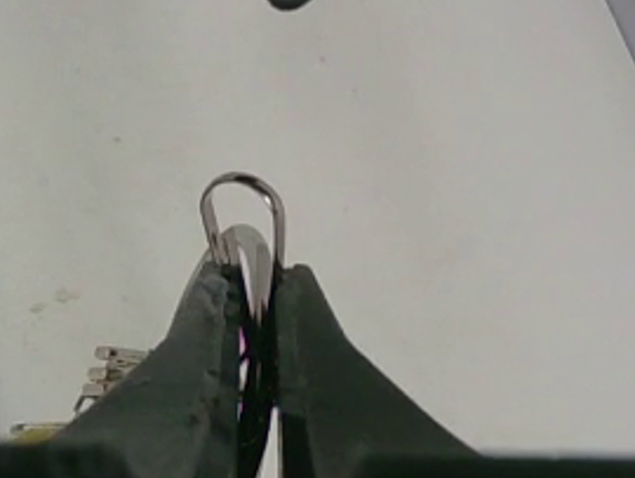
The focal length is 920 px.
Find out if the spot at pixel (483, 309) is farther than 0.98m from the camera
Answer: No
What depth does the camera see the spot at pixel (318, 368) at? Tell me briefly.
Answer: Looks like 0.099m.
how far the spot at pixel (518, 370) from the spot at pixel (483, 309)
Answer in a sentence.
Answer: I get 0.040m.
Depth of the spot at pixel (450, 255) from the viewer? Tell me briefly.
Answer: Roughly 0.532m from the viewpoint.
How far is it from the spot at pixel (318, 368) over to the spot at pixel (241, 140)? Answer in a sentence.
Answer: I get 0.380m.
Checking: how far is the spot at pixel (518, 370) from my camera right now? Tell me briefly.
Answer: Depth: 0.535m.
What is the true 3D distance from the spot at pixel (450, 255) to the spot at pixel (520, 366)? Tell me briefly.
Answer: Estimated: 0.075m.
